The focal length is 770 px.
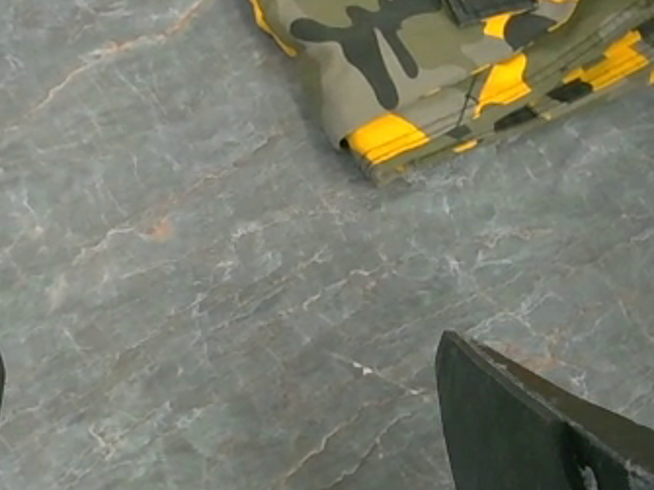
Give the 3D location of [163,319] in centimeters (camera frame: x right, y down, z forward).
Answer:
(-10.5, 4.7, 47.9)

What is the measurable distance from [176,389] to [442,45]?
0.279 m

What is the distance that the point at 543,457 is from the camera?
10.4cm

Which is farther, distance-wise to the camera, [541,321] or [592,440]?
[541,321]

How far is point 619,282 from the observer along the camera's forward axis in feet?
1.680

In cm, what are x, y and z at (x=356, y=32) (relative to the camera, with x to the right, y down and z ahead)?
(1.8, -13.9, 51.1)

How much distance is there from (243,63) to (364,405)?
0.838 feet

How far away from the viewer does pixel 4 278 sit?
480 millimetres

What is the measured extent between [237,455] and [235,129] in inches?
8.69

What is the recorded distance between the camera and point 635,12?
54.0 cm

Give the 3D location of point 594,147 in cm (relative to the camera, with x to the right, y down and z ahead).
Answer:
(17.9, -6.6, 54.6)

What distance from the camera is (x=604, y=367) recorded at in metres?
0.491

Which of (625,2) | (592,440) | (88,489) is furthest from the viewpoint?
(625,2)

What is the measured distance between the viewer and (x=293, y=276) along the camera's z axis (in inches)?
19.54

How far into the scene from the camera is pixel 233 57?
552 millimetres

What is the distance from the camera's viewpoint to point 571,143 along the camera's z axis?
0.546 meters

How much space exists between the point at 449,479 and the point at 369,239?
0.157 m

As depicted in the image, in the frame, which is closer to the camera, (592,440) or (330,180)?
(592,440)

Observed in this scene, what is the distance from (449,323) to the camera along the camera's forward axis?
49.3 centimetres

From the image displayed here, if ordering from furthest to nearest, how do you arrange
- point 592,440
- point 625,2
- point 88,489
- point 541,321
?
1. point 625,2
2. point 541,321
3. point 88,489
4. point 592,440

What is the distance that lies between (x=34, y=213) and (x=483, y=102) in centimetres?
30.5

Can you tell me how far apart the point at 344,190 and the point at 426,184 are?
5.5 centimetres

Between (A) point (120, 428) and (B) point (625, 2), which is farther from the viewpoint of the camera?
(B) point (625, 2)
